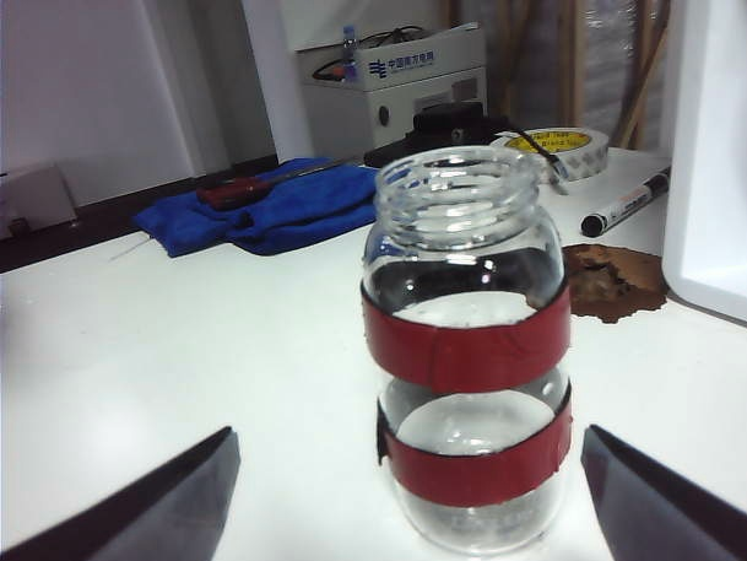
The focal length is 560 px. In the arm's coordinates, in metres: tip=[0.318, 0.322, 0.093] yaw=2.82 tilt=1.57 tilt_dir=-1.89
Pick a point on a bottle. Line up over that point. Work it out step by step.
Bottle: pixel (469, 356)
Where the gripper would land: below the picture
Gap right in the picture: about 0.025 m
Gap up in the picture: about 0.052 m
Picture right, in the arm's axes = (cos(yaw), sin(yaw)) = (cos(2.82), sin(2.82)) = (-0.949, 0.316)
Picture up, in the arm's axes = (-sin(yaw), cos(yaw)) = (-0.316, -0.949)
Move = gap right * picture right + gap up * picture up = 0.025 * (-0.949, 0.316) + 0.052 * (-0.316, -0.949) = (-0.040, -0.041) m
Target = tip + move = (0.318, 0.322) + (-0.040, -0.041) = (0.278, 0.281) m
Length of the move = sqrt((-0.040)^2 + (-0.041)^2) = 0.057 m
Lined up already (within 0.02 m)? 0.057 >= 0.02, so no
